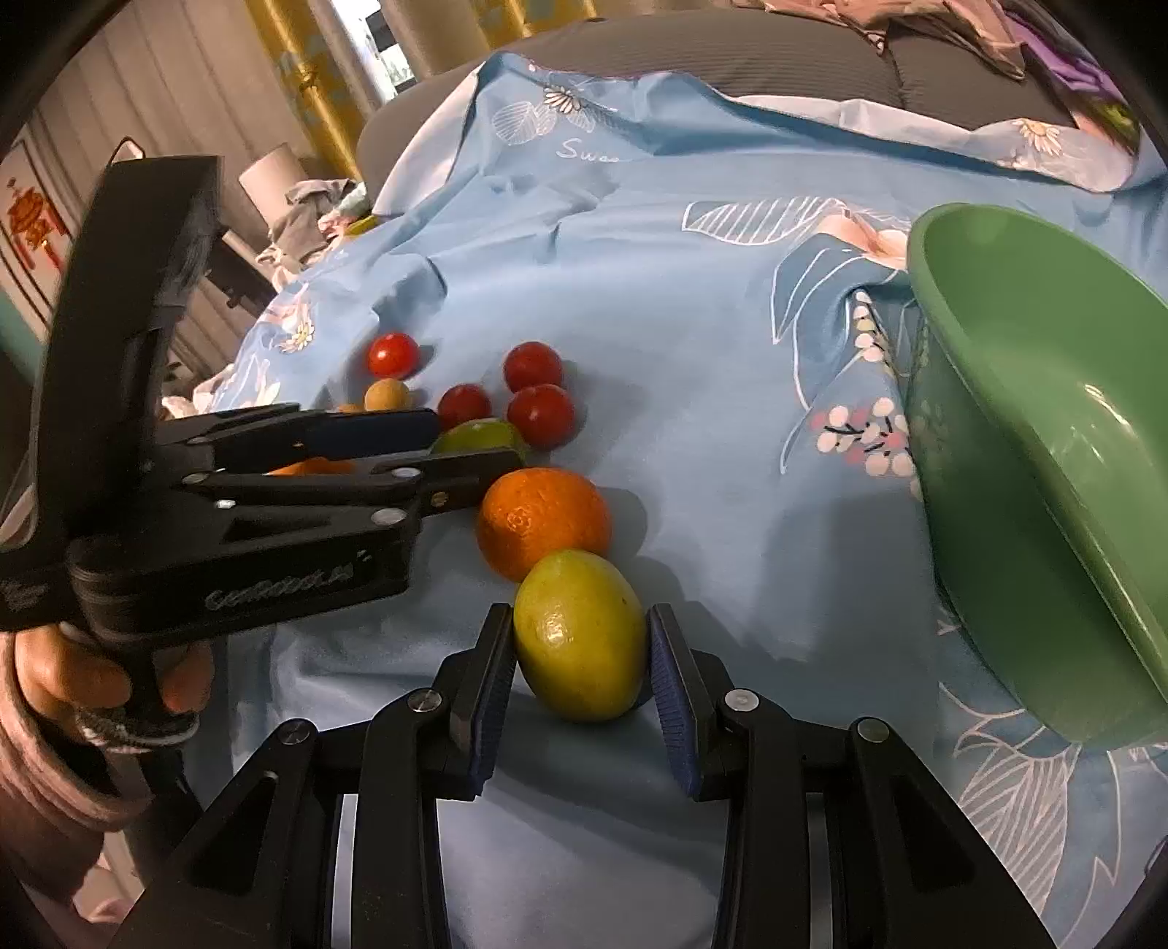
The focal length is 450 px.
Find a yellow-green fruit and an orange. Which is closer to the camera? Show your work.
Yellow-green fruit: at (580, 635), depth ≈ 9.7 cm
Orange: at (544, 522), depth ≈ 12.7 cm
Comparison: 9.7 < 12.7
Answer: yellow-green fruit
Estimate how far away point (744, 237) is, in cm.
21.4
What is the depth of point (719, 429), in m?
0.17
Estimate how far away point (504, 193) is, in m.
0.37
